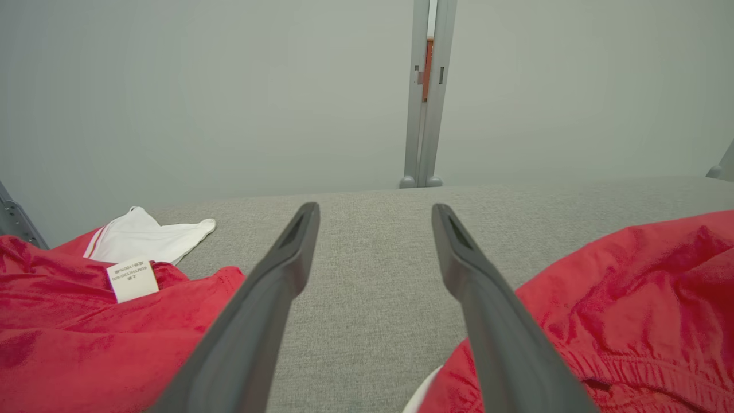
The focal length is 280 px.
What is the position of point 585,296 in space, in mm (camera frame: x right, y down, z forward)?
(138, 63, 174)

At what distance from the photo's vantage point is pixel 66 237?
0.708 m

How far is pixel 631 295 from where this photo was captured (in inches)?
6.86

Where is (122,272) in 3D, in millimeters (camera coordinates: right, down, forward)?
(-178, 55, 197)

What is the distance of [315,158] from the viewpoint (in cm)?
66.9

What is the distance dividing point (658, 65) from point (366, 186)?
0.736 meters

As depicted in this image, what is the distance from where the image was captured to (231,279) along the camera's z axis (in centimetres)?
23.2

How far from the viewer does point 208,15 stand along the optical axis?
0.511m

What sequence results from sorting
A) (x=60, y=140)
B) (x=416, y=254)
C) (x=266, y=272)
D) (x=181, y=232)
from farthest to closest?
(x=60, y=140)
(x=181, y=232)
(x=416, y=254)
(x=266, y=272)

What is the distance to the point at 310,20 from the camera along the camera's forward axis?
53.1cm

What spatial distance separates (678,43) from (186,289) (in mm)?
1014

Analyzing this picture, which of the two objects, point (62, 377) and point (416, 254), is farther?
point (416, 254)

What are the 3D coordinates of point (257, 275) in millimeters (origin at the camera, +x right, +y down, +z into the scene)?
(-28, 20, 71)

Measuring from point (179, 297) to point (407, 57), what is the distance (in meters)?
0.567

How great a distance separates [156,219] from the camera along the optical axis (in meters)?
0.337

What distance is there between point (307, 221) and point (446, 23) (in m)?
0.600

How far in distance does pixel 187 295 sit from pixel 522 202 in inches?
14.78

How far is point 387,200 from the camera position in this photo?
0.370 meters

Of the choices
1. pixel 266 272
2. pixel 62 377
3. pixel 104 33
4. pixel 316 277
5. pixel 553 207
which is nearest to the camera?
pixel 266 272

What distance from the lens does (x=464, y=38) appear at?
0.563 m

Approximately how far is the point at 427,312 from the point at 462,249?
0.152 meters

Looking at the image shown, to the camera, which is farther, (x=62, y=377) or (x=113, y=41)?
(x=113, y=41)
